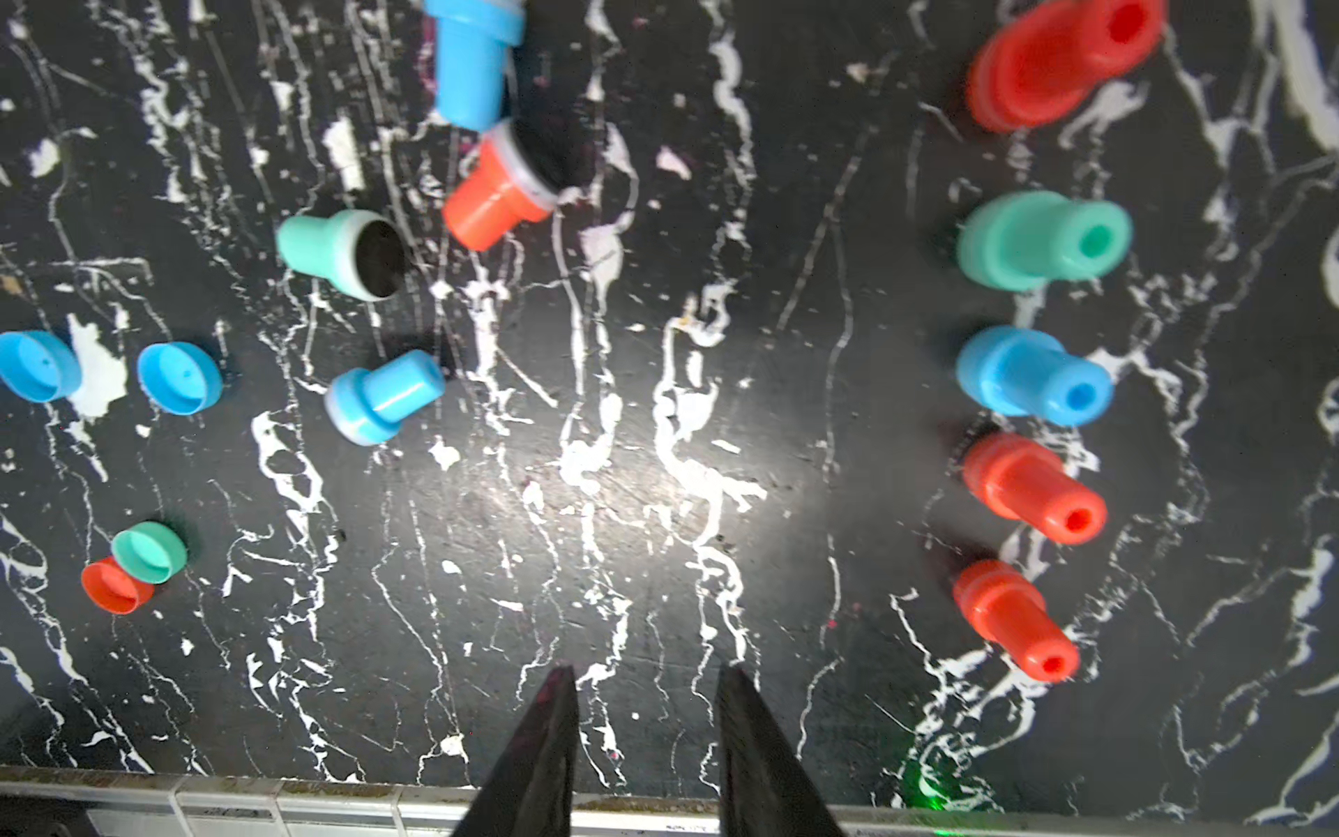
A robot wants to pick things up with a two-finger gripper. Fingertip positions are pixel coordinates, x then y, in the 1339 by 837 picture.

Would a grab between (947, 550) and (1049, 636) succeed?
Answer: Yes

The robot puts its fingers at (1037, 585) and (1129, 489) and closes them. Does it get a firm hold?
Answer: No

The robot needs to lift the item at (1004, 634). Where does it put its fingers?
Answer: [[923, 601], [1070, 604]]

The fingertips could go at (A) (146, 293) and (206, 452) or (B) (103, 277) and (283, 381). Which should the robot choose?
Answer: A

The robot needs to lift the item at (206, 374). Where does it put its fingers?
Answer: [[154, 311], [218, 435]]

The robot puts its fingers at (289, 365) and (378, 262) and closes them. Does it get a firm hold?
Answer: No

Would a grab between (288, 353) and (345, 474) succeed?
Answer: No

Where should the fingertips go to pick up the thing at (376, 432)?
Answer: [[366, 324], [440, 444]]

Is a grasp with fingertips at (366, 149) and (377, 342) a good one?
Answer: Yes

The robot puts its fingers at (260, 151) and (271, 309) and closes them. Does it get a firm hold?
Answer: No

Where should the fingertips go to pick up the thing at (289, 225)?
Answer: [[340, 172], [362, 324]]

